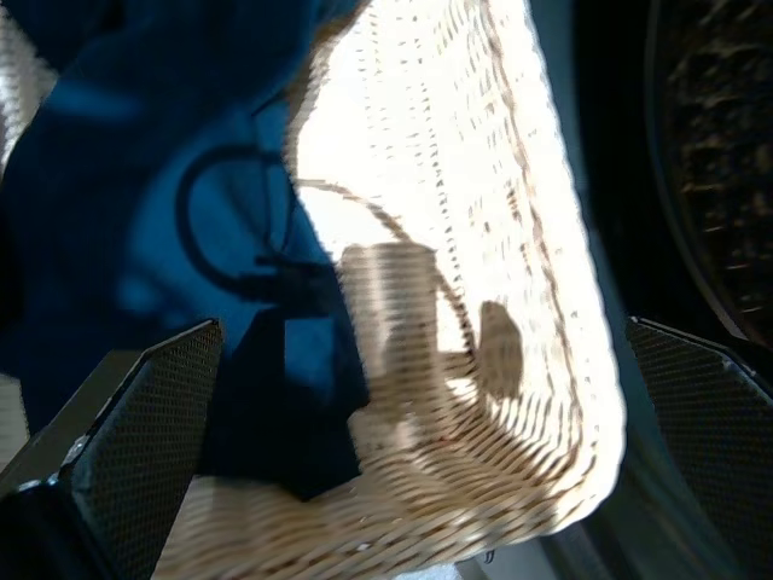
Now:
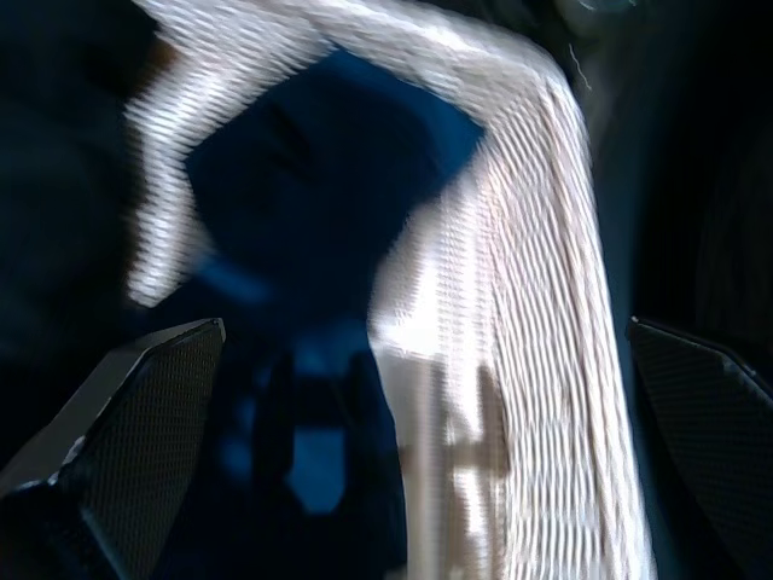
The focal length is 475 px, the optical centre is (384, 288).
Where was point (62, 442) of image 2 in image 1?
on the gripper
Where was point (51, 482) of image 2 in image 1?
on the gripper
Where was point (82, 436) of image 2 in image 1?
on the gripper
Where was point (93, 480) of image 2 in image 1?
on the gripper
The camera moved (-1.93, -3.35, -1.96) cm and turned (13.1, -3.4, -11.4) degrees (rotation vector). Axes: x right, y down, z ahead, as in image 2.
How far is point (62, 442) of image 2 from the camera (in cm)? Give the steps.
Match in image 1: it moves with the camera, so can't triangulate
Estimated depth: about 6.3 cm
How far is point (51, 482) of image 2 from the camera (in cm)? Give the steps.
Match in image 1: it moves with the camera, so can't triangulate
Estimated depth: about 5.7 cm
